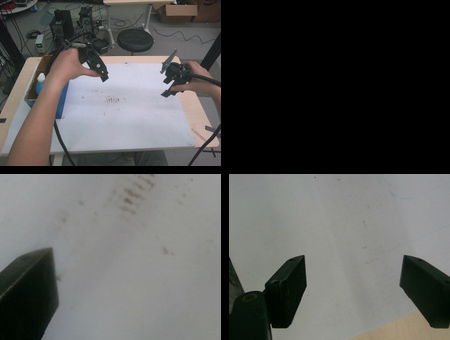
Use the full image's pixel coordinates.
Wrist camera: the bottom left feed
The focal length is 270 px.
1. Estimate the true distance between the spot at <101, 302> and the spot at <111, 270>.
about 4.4 cm
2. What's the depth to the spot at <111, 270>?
about 35.0 cm
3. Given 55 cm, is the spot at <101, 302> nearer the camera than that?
yes
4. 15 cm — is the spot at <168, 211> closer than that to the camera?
no
